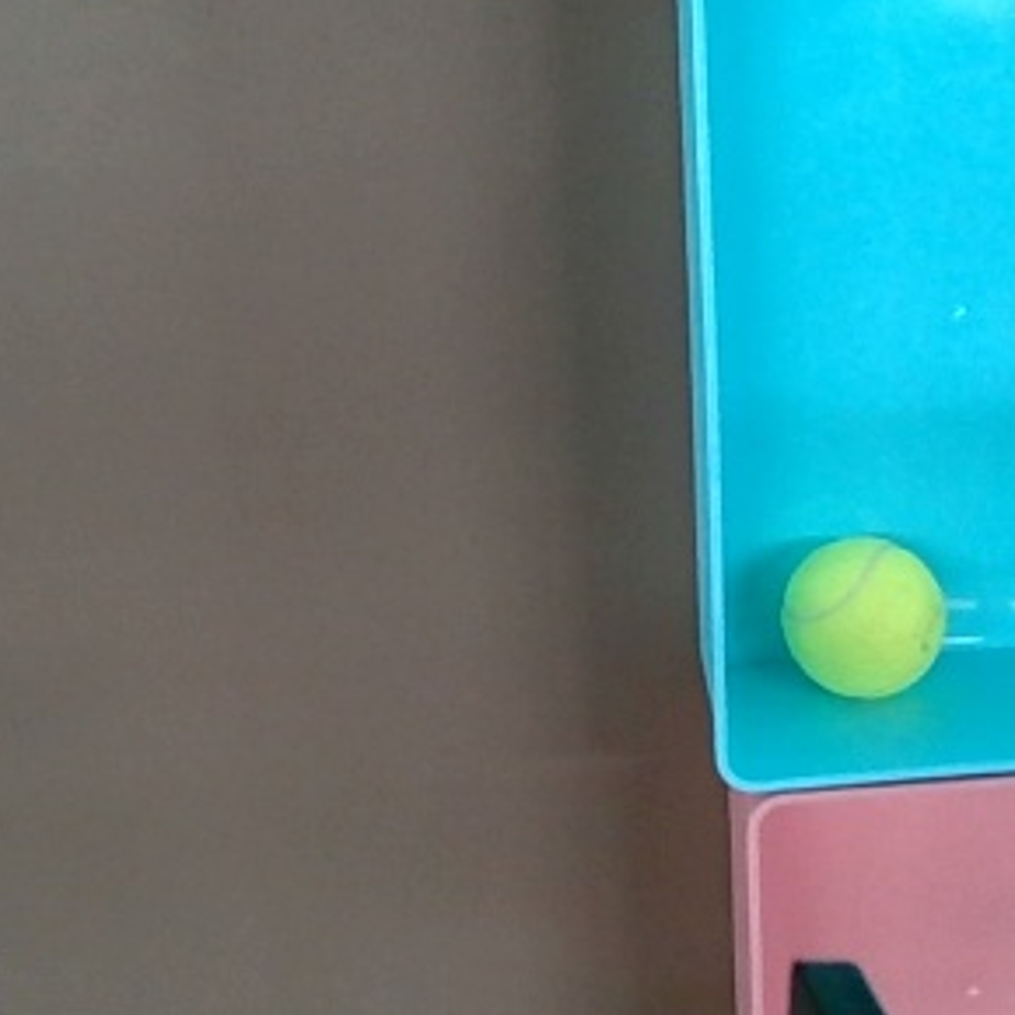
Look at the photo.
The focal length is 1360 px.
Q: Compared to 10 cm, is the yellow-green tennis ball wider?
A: nope
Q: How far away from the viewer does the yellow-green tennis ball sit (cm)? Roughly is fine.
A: ~55 cm
